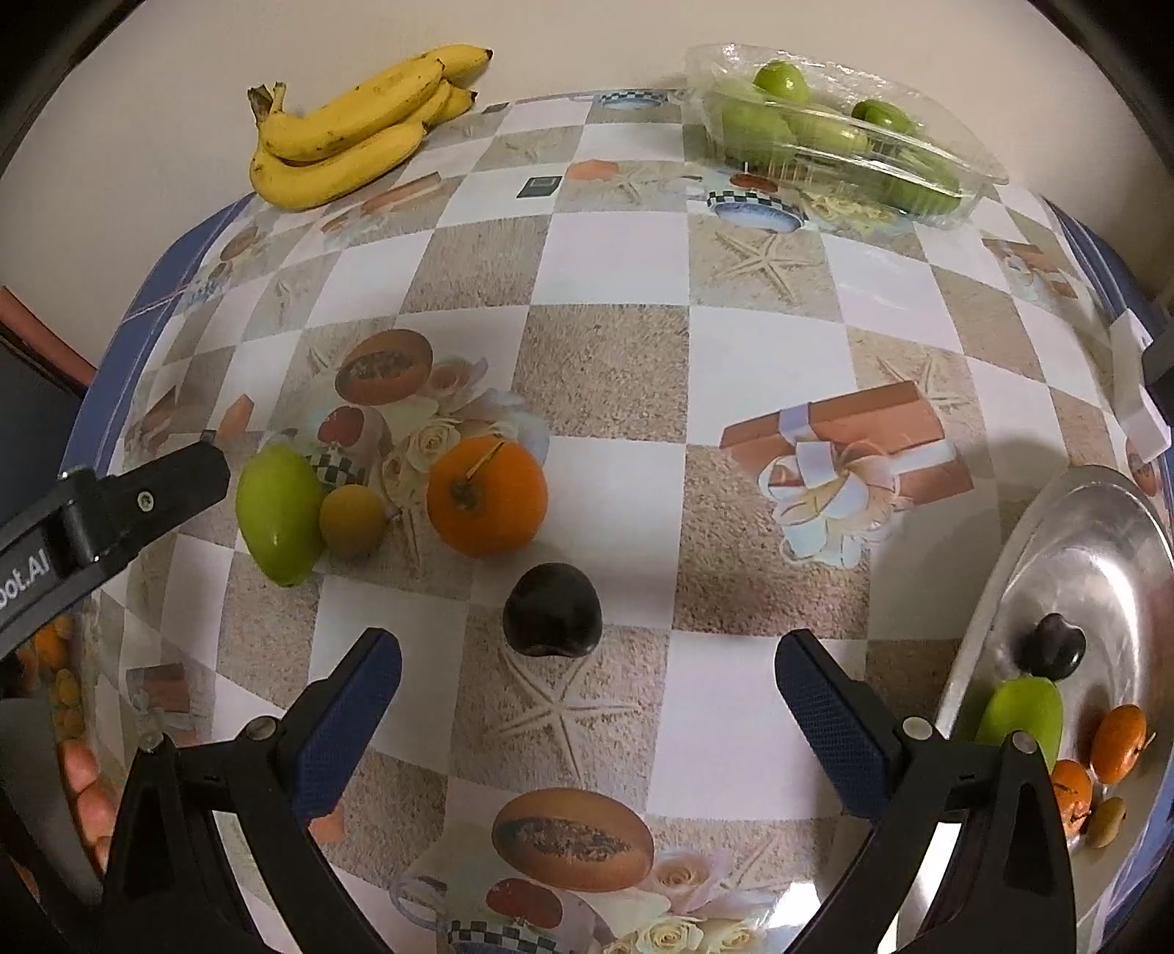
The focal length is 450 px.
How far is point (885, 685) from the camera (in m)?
0.115
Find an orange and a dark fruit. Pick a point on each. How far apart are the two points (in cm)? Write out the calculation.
Orange: pixel (486, 488), depth ≈ 12.1 cm
Dark fruit: pixel (552, 614), depth ≈ 11.7 cm
Gap across the image ≈ 3.8 cm
Depth gap = 12.1 − 11.7 = 0.4 cm
Distance = √(gap across the image² + depth gap²) = √(3.8² + 0.4²) = 3.8 cm
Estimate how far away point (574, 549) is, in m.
0.144
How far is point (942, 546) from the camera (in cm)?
12.3
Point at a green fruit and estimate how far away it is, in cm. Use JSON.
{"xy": [279, 492], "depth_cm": 13.3}
